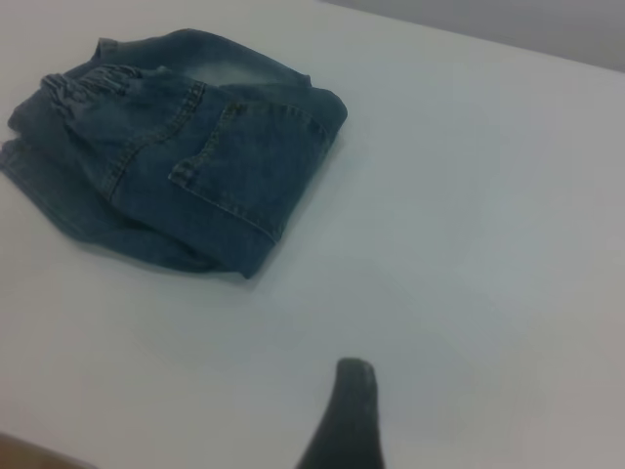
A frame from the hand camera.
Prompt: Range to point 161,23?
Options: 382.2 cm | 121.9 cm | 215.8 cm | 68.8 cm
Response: 68.8 cm

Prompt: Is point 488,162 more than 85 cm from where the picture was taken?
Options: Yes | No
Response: No

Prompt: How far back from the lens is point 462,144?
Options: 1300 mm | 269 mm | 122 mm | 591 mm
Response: 591 mm

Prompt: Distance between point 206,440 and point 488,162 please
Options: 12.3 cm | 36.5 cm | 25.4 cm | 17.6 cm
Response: 36.5 cm

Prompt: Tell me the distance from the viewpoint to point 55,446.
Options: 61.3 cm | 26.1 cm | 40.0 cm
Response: 40.0 cm

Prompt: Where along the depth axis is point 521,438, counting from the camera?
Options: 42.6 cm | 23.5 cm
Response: 42.6 cm

